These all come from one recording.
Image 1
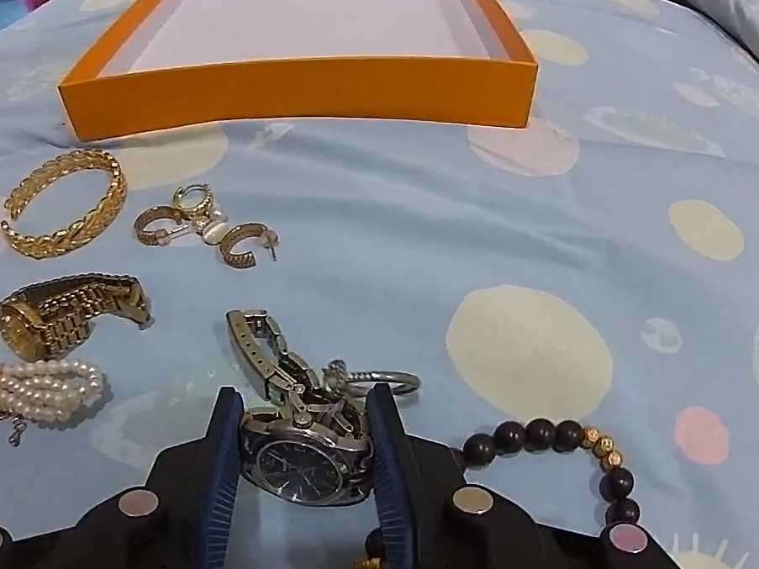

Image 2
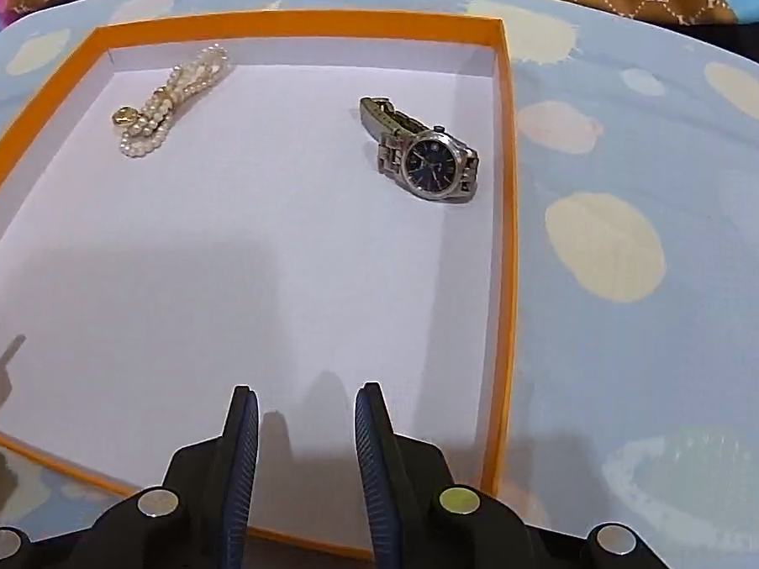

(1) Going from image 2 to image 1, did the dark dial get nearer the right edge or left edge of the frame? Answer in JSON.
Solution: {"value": "left edge"}
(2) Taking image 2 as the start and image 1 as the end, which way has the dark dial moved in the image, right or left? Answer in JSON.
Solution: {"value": "left"}
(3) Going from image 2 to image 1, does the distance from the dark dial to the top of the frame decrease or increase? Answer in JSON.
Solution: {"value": "increase"}
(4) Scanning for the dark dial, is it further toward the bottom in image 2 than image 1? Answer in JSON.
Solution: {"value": "no"}
